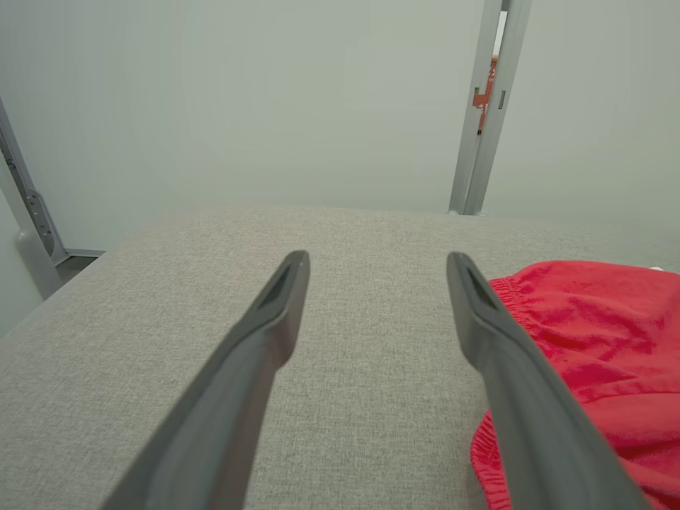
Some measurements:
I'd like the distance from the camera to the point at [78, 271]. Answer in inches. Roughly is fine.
37 inches

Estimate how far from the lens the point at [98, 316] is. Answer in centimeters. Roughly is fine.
30 centimeters

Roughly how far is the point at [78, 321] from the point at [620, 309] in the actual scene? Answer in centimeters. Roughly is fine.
43 centimeters

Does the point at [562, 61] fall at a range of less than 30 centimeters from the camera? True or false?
false

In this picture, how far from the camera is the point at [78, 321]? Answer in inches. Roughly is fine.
12 inches

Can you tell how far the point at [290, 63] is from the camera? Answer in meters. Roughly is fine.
0.65 meters

